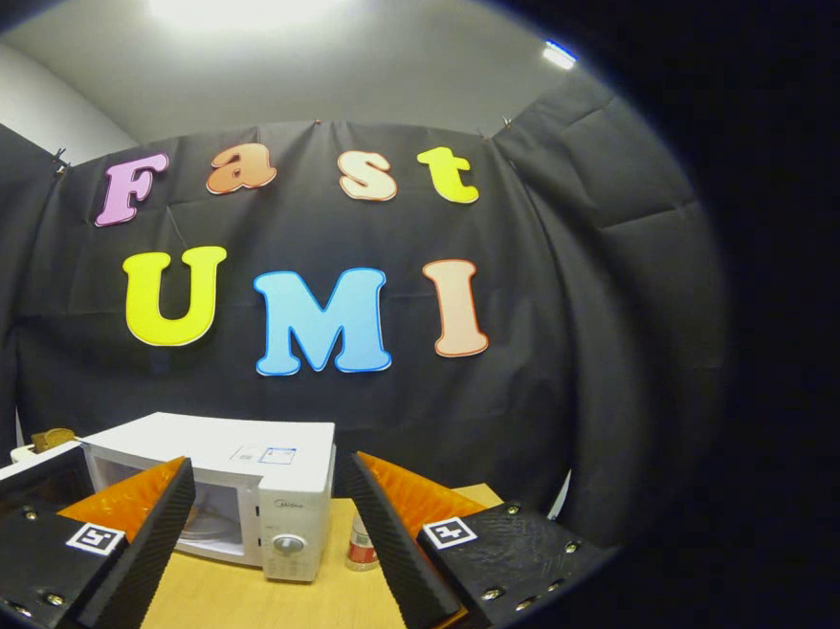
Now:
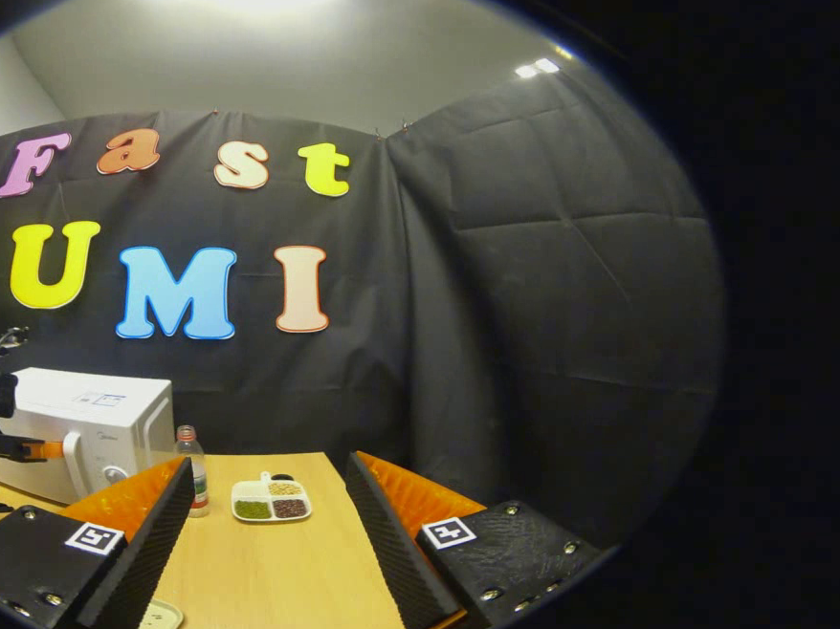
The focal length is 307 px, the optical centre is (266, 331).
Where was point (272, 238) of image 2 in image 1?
[416, 253]
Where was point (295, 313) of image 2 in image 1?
[453, 335]
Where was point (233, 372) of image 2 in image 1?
[391, 406]
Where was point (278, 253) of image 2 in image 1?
[427, 270]
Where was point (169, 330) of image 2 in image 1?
[319, 364]
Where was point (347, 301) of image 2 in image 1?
[505, 317]
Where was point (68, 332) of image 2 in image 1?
[200, 371]
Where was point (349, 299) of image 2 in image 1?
[506, 315]
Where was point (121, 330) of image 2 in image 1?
[263, 367]
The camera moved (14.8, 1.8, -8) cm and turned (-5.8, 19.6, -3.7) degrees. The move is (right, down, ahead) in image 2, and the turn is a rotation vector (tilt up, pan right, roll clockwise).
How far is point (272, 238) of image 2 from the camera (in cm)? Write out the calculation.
In image 1: (416, 253)
Lens distortion: too large to triangulate
Depth by eye ~ 89.5 cm
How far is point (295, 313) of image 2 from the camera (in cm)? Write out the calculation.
In image 1: (453, 335)
Lens distortion: too large to triangulate
Depth by eye ~ 91.1 cm
